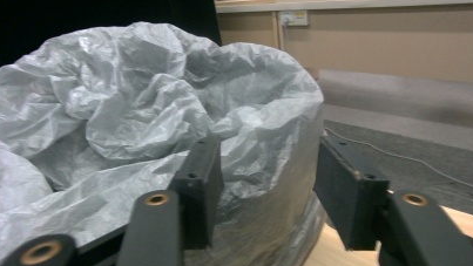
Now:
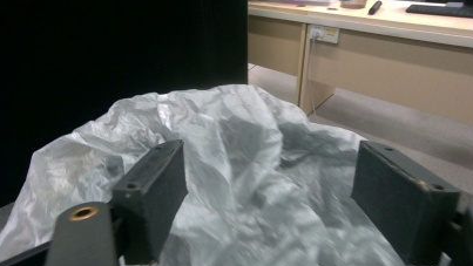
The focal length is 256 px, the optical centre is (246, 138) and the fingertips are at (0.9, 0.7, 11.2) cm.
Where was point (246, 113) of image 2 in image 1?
[153, 40]
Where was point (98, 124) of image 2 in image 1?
[31, 57]
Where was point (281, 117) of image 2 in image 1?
[190, 48]
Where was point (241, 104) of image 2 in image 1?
[149, 33]
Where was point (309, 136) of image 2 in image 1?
[212, 59]
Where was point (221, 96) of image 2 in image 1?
[133, 29]
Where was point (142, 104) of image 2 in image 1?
[68, 41]
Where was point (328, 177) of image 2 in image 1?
[229, 88]
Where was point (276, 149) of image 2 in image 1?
[180, 66]
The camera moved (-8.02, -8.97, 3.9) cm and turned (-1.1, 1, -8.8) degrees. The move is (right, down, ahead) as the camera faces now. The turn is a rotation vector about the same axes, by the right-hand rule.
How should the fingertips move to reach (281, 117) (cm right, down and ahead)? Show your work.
Match in image 1: (190, 48)
Lens distortion: small
Corrected for the turn = (190, 48) rotated by (1.1, -1, 8.8) degrees = (200, 34)
Disparity in y = 34 - 117 = -83 px
Pixels from centre = 34 - 138 = -104 px
Depth = (focal length * move down - pixels from centre * move ahead) / disparity = (256 * (-8.97) - (-104) * 3.9) / (-83) = (-2296.32 - (-405.6)) / (-83) = -1890.72 / (-83) = 22.8 cm
Right of the camera = (x - centre x) * depth / focal length = (281 - 246) * 22.8 / 256 = 3.1 cm
Down from the camera = (y - centre y) * depth / focal length = (117 - 138) * 22.8 / 256 = -1.9 cm
Offset = (right, down, depth) - fingertips = (3.1, -1.9, 22.8) - (0.9, 0.7, 11.2) = (2.2, -2.6, 11.6) cm
Would the fingertips close on that exact spot? no
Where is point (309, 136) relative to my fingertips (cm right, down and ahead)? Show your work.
Match in image 1: (212, 59)
Lens distortion: small
Corrected for the turn = (212, 59) rotated by (1.1, -1, 8.8) degrees = (220, 49)
Disparity in x = 220 - 309 = -89 px
Pixels from centre = 220 - 246 = -26 px
Depth = (focal length * move right - pixels from centre * move ahead) / disparity = (256 * (-8.02) - (-26) * 3.9) / (-89) = (-2053.12 - (-101.4)) / (-89) = -1951.72 / (-89) = 21.9 cm
Right of the camera = (x - centre x) * depth / focal length = (309 - 246) * 21.9 / 256 = 5.4 cm
Down from the camera = (y - centre y) * depth / focal length = (136 - 138) * 21.9 / 256 = -0.2 cm
Offset = (right, down, depth) - fingertips = (5.4, -0.2, 21.9) - (0.9, 0.7, 11.2) = (4.5, -0.9, 10.7) cm
Would the fingertips close on that exact spot? no
